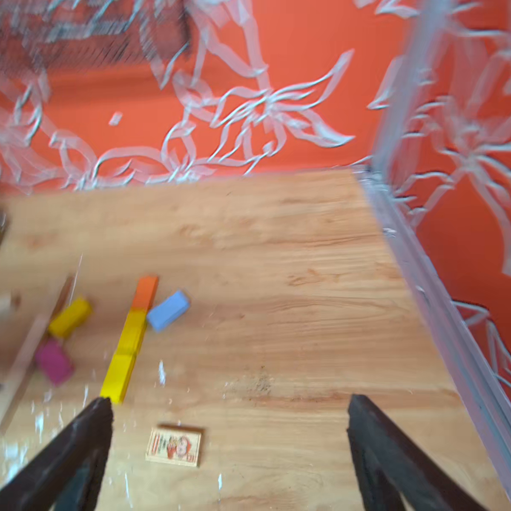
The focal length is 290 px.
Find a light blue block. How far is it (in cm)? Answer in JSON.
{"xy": [161, 316], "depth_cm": 43.4}
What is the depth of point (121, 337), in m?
0.415
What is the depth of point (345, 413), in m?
0.345
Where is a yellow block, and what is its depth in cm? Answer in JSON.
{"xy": [76, 313], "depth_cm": 44.3}
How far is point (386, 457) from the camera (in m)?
0.074
